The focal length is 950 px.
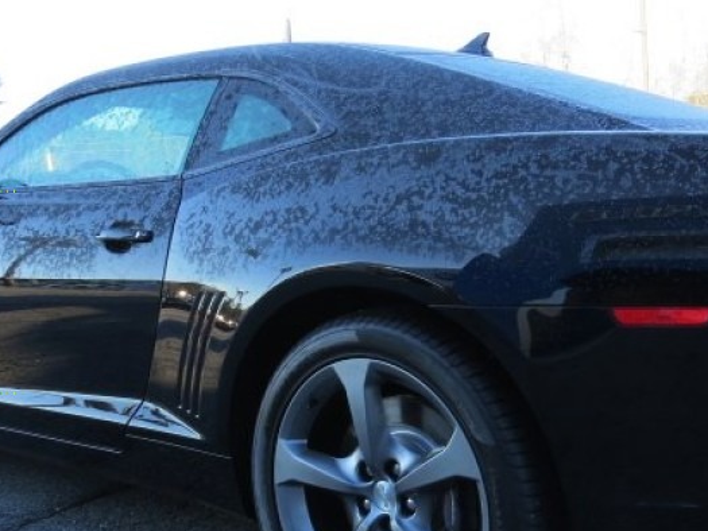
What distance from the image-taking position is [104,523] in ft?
9.88

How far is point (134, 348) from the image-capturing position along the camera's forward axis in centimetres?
248

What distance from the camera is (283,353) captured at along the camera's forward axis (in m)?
2.26

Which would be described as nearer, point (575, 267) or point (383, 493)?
point (575, 267)

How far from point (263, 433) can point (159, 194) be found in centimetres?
73

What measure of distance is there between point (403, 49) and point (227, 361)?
3.18ft

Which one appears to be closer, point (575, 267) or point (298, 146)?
point (575, 267)

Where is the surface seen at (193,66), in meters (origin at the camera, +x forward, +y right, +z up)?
(2.73, -0.46, 0.57)

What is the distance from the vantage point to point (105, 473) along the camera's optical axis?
269cm

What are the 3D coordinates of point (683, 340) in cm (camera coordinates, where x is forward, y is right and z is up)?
(157, 56, -13)

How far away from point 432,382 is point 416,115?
62 cm

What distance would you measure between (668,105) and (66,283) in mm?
1663

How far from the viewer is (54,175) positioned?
3069mm

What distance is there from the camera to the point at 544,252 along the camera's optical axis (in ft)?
5.64

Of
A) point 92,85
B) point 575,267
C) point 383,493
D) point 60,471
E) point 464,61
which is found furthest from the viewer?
point 60,471

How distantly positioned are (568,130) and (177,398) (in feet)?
3.85

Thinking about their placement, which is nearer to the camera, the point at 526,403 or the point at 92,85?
the point at 526,403

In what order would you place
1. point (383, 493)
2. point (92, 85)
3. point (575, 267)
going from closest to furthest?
point (575, 267)
point (383, 493)
point (92, 85)

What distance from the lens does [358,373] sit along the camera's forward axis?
1995 mm

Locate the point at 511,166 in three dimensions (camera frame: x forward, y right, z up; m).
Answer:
(1.83, 0.31, 0.19)

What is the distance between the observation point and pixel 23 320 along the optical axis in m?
2.81

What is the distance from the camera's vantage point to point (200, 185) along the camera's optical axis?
7.97 feet

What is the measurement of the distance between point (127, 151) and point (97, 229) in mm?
318
